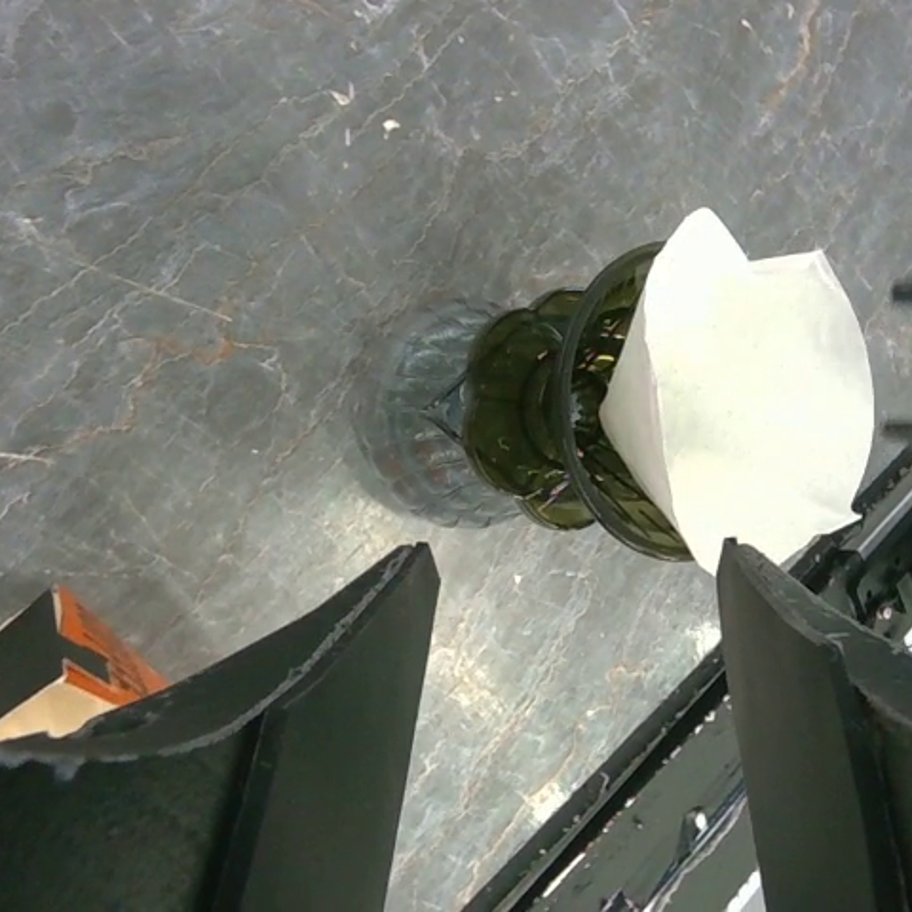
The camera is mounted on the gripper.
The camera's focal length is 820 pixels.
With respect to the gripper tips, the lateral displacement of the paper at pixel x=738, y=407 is 4.7 cm to the right.
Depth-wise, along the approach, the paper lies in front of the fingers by 7.8 cm.
